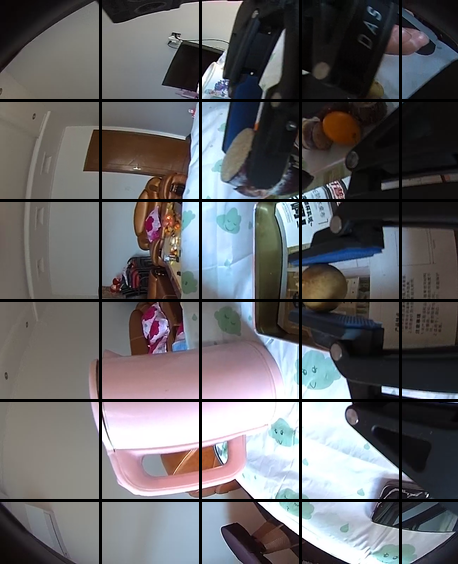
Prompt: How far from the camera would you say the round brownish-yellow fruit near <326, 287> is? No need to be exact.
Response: ~9 cm

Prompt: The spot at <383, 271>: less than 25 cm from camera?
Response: yes

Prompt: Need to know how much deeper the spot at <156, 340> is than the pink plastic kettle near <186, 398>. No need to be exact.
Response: ~225 cm

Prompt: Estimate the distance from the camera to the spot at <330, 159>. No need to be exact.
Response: ~19 cm

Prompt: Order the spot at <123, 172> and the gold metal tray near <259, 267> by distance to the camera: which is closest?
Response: the gold metal tray near <259, 267>

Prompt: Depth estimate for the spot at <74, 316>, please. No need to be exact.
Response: ~314 cm

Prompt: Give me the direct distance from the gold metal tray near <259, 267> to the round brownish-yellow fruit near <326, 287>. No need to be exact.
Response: ~15 cm

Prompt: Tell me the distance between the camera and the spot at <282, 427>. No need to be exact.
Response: ~24 cm

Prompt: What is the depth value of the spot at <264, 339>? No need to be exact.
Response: ~29 cm

